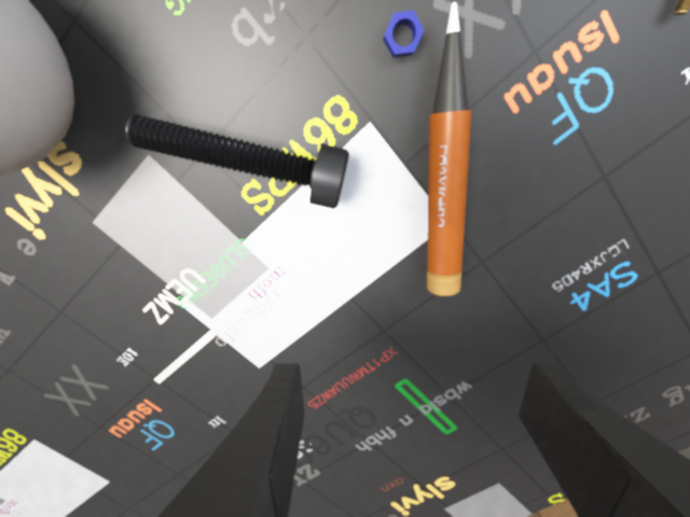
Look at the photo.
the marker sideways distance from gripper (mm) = right by 14
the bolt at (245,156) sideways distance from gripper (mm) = left by 47
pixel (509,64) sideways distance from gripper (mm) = right by 33
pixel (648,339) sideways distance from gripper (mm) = right by 112
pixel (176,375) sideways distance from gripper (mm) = left by 96
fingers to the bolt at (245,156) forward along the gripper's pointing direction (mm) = 39
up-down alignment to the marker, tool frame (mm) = up by 48
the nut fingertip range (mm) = 100
